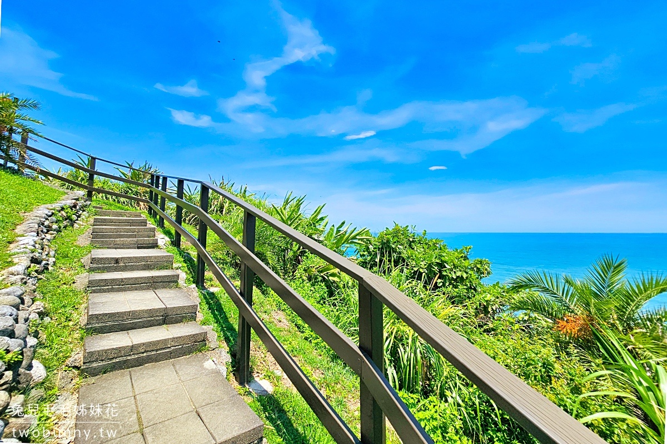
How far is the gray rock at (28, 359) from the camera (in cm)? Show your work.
Edge pixels: (28, 347), (26, 369)
True span ≈ 12.1 cm
Apparent span = √((28 - 26)² + (369 - 347)²) = 22 px
Focal length ≈ 300 px
Depth = focal length · true span / apparent span = 300 · 12.1 / 22 = 165.0 cm
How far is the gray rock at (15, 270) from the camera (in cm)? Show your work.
Edge pixels: (4, 271), (27, 271)
True span ≈ 18.7 cm
Apparent span = 27 - 4 = 23 px
Depth = focal length · true span / apparent span = 300 · 18.7 / 23 = 243.9 cm
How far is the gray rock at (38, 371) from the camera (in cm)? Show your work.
Edge pixels: (35, 359), (35, 384)
True span ≈ 13.7 cm
Apparent span = 384 - 359 = 25 px
Depth = focal length · true span / apparent span = 300 · 13.7 / 25 = 164.4 cm
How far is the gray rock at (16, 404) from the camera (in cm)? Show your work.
Edge pixels: (18, 394), (18, 416)
True span ≈ 10.5 cm
Apparent span = 416 - 394 = 22 px
Depth = focal length · true span / apparent span = 300 · 10.5 / 22 = 143.2 cm
